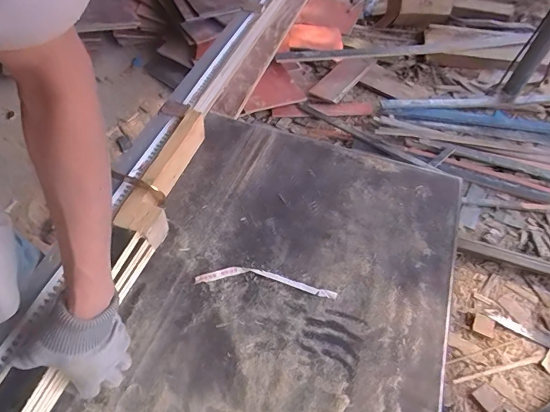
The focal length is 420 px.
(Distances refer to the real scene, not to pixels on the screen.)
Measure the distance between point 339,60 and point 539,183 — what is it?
105.9 centimetres

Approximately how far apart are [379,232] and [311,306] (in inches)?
7.21

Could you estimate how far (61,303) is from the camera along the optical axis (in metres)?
0.435

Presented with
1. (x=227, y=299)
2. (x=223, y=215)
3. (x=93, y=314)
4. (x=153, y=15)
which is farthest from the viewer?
(x=153, y=15)

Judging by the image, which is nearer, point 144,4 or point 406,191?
point 406,191

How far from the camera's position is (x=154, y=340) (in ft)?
1.903

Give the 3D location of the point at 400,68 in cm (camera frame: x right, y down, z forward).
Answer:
(63.1, -69.9, 215.5)

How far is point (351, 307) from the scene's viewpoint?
62.7 cm

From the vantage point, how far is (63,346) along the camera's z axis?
0.440m

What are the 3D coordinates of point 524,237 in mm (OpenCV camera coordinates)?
(875, 112, 1536)

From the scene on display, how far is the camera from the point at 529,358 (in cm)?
67.1

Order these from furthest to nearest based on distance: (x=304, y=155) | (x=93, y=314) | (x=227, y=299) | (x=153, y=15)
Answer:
1. (x=153, y=15)
2. (x=304, y=155)
3. (x=227, y=299)
4. (x=93, y=314)

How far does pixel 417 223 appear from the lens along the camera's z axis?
0.724 m

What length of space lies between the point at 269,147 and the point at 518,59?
185.0cm

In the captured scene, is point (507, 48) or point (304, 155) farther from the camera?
point (507, 48)

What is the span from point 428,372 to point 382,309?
0.099m

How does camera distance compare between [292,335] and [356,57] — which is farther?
[356,57]

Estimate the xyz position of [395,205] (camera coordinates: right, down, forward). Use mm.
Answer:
(210, -1, 750)

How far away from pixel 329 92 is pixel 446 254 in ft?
5.221

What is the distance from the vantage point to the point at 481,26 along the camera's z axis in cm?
236.5

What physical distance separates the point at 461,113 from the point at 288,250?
1.544 meters

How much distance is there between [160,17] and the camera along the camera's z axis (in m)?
2.066

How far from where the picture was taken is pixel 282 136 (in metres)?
0.839
